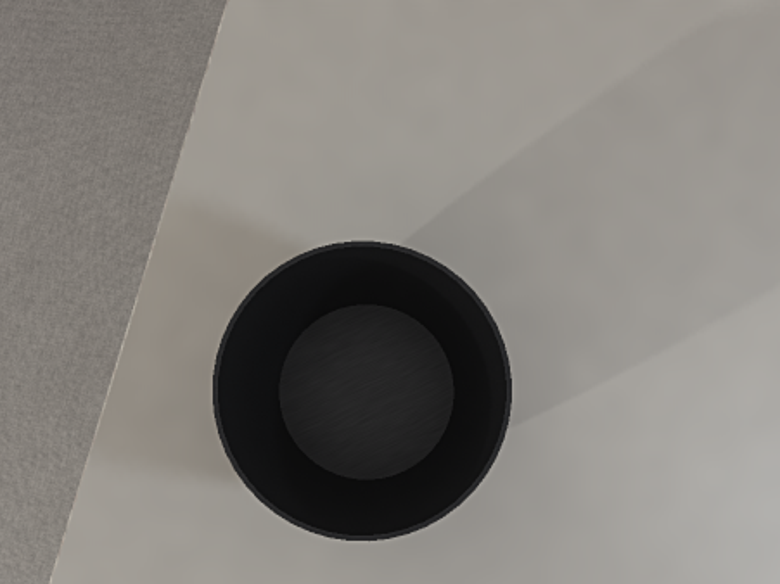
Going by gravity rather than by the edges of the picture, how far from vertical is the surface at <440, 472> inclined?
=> 11 degrees
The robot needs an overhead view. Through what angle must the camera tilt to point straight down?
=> 8 degrees
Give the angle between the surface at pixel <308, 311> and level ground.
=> 74 degrees
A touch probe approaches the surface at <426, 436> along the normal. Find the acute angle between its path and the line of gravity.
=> 1 degree
